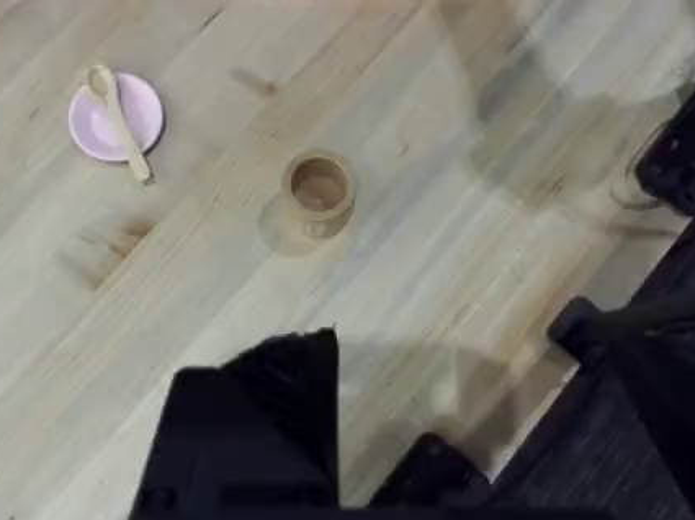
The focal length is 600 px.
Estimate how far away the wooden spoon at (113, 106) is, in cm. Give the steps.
True size ≈ 11.3 cm
Edges: (93, 66), (150, 180)
Apparent size = √((150 - 93)² + (180 - 66)²) = 127 px
Distance = focal length × true size / apparent size = 600 × 11.3 / 127 = 53.4 cm
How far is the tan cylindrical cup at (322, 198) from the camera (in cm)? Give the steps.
True size ≈ 6.7 cm
Edges: (305, 152), (335, 232)
Apparent size = √((335 - 305)² + (232 - 152)²) = 85 px
Distance = focal length × true size / apparent size = 600 × 6.7 / 85 = 47.3 cm
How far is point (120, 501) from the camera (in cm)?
47.5
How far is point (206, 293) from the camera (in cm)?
50.2
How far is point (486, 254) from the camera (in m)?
0.520
